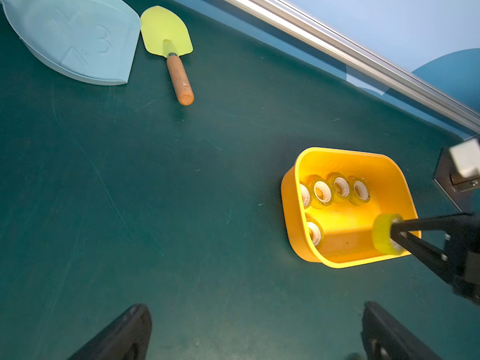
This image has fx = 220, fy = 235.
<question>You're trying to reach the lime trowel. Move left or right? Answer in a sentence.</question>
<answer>To line up with the lime trowel, the gripper must shift left.</answer>
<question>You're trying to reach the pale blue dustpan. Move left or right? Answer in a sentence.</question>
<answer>To line up with the pale blue dustpan, the gripper must shift left.</answer>
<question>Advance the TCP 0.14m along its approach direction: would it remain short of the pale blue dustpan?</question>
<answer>Yes</answer>
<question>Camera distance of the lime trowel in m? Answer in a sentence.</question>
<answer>The photo places the lime trowel at a depth of 0.338m.</answer>
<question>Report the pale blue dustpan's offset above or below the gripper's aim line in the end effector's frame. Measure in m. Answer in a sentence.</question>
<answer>From the hand camera's perspective, the pale blue dustpan is offset from the gripper centerline by 0.128m up.</answer>
